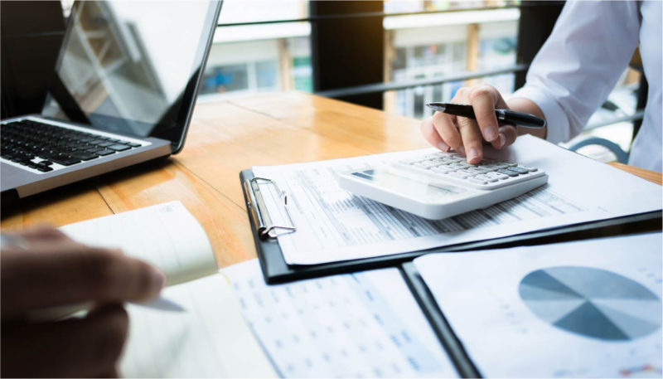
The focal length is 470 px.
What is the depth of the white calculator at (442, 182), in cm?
38.6
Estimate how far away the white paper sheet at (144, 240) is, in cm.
31.5
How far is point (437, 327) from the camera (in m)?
0.239
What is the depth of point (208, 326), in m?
0.226
